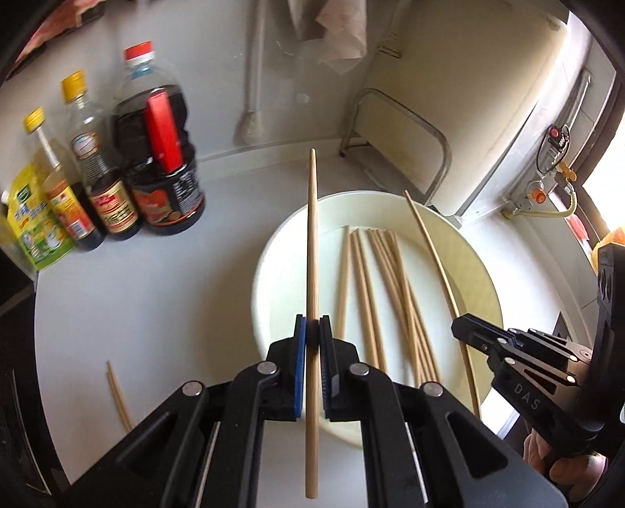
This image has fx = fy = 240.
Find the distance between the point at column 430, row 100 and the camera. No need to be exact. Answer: approximately 25 centimeters
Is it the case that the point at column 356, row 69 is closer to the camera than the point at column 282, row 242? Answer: no
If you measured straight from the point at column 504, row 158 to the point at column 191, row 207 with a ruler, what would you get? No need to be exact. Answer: approximately 47 centimeters
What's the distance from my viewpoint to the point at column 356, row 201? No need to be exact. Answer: approximately 29 centimeters
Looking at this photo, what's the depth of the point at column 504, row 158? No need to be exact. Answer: approximately 25 centimeters
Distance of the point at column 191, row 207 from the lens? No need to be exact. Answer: approximately 29 centimeters
